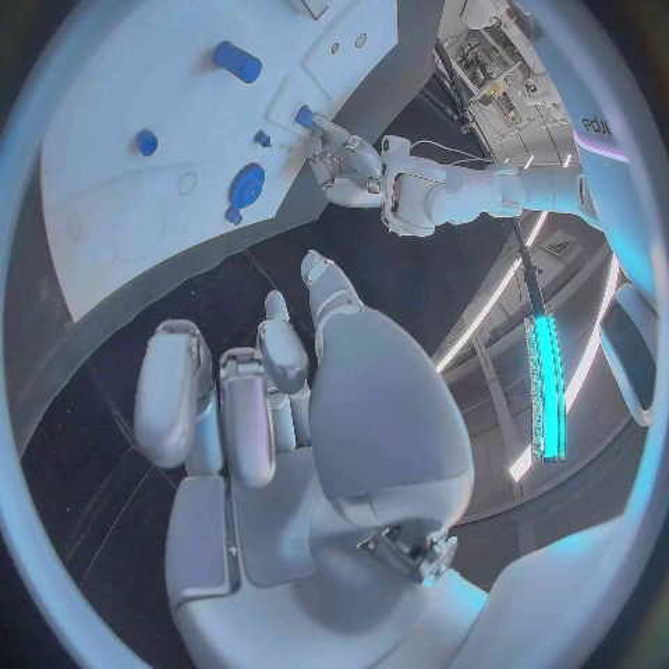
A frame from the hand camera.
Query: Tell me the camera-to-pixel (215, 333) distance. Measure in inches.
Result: approximately 28.8in
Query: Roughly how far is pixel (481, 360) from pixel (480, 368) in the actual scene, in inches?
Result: approximately 9.1in
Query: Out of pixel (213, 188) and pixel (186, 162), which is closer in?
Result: pixel (186, 162)
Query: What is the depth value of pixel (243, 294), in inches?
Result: approximately 34.8in
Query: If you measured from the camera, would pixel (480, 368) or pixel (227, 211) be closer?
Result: pixel (227, 211)
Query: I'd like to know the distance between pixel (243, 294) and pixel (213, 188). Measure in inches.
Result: approximately 29.6in
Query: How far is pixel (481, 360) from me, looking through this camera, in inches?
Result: approximately 76.1in
